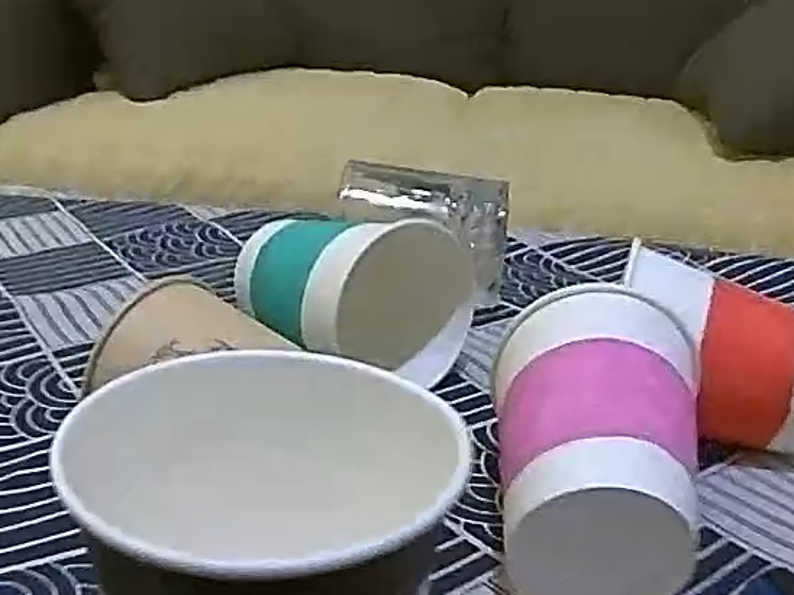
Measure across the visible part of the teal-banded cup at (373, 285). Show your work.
True span ≈ 10.5 cm
Endpoints: (246, 243), (471, 319)
Apparent span = √((471 − 246)² + (319 − 243)²) = 237 px
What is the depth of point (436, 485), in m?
0.155
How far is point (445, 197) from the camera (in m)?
0.430
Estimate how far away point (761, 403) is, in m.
0.307
